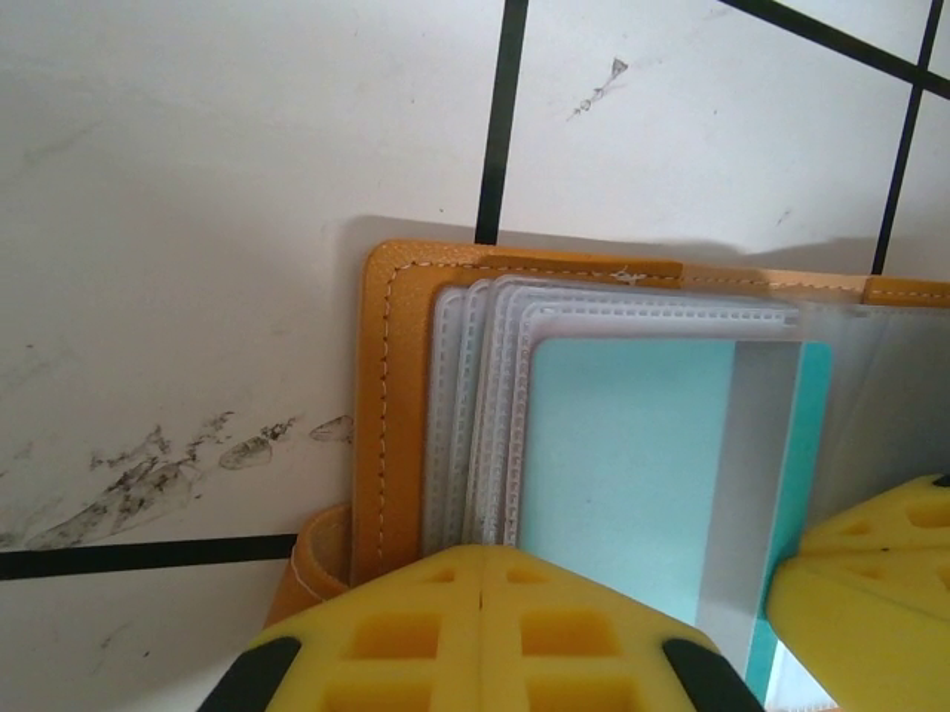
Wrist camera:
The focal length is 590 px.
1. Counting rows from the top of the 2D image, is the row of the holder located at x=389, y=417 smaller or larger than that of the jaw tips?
The row number is smaller for the holder located at x=389, y=417.
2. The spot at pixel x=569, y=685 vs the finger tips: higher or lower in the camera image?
The spot at pixel x=569, y=685 is lower in the camera image.
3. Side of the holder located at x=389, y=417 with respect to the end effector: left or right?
My answer: left.
